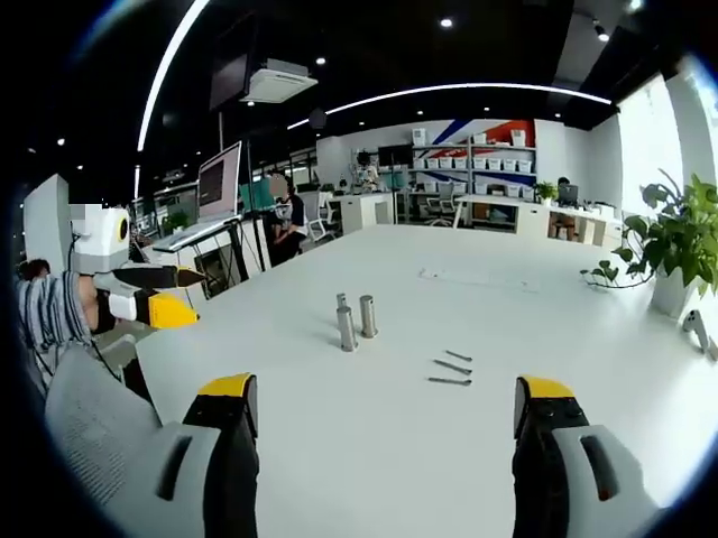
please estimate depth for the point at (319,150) Looks like 587cm.
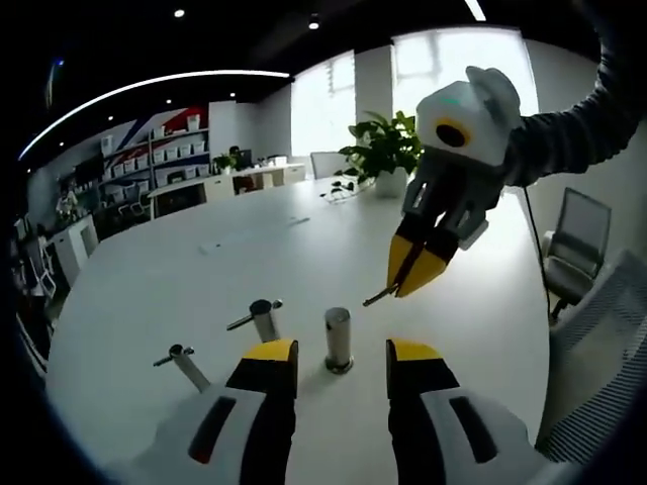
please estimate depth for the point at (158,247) Looks like 42cm.
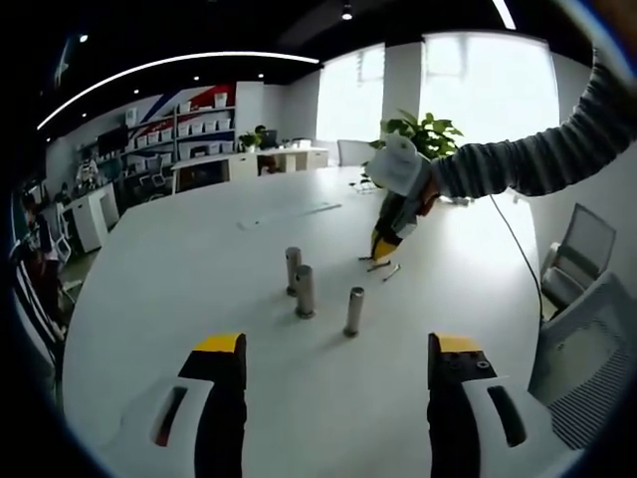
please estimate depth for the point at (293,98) Looks like 448cm.
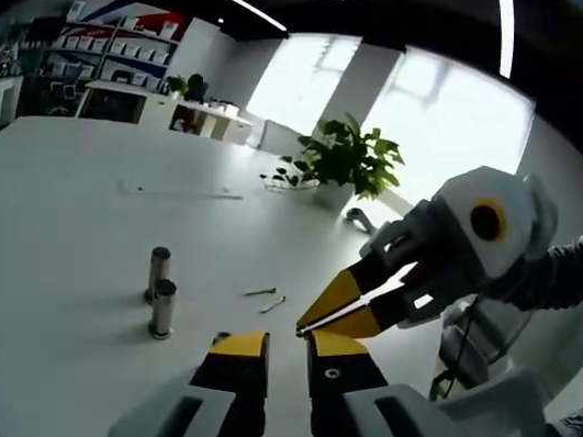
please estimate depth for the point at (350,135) Looks like 82cm.
